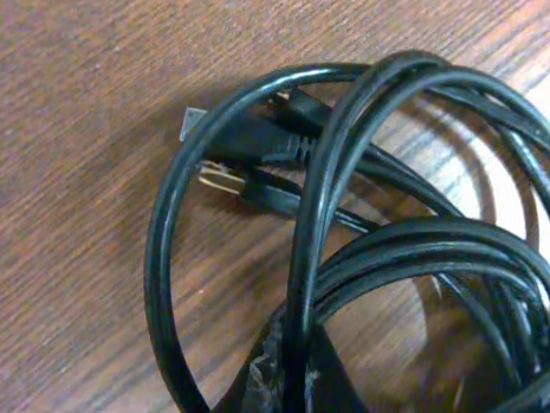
Operator: distance from camera to point (4, 134), in centimetres? No need to be exact.
Robot: 11 centimetres
Operator: closer to camera: point (453, 175) or point (130, 318)?
Robot: point (130, 318)
Operator: Can you estimate how far point (453, 175) is from point (270, 193), in centimetres? No need to be exact.
Robot: 7 centimetres
Operator: Please verify whether the lens is less than 5 centimetres from point (270, 193). (Y/N)
Robot: N
Operator: Looking at this photo, what's the depth of point (277, 367), in centimetres? No need to be exact.
Robot: 7 centimetres
Operator: Please compute the straight-line distance between point (277, 367) and point (130, 318). Give it in centimetres. No need to be exact.
Robot: 6 centimetres
Operator: Give me the range from the camera to point (334, 44). Give it in centimetres. No need to be exact.
Robot: 13 centimetres
